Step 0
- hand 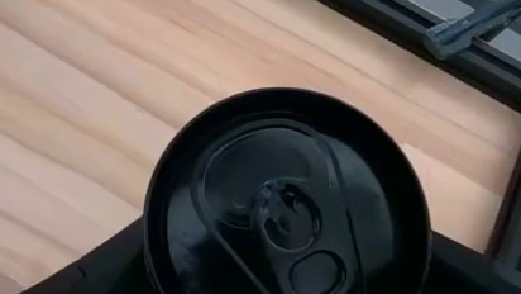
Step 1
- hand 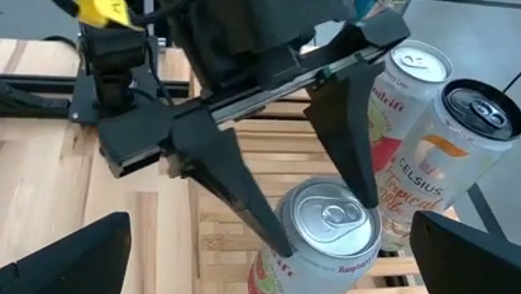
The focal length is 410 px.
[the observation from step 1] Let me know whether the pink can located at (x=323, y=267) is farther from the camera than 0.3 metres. No
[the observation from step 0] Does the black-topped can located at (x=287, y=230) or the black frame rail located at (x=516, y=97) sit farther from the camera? The black frame rail
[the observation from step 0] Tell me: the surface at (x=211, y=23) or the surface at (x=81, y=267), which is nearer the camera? The surface at (x=81, y=267)
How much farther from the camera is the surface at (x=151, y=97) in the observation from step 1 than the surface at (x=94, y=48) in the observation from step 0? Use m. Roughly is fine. 0.34 metres
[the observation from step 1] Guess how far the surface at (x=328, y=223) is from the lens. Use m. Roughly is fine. 0.24 metres
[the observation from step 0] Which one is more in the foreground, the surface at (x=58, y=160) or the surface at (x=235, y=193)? The surface at (x=235, y=193)
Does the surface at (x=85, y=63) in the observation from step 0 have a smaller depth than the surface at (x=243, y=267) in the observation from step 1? Yes
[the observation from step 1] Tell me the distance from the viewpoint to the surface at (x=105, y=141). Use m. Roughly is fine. 0.18 metres
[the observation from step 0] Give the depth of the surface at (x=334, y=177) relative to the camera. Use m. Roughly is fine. 0.08 metres
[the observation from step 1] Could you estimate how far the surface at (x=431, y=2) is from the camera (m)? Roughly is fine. 2.88 metres
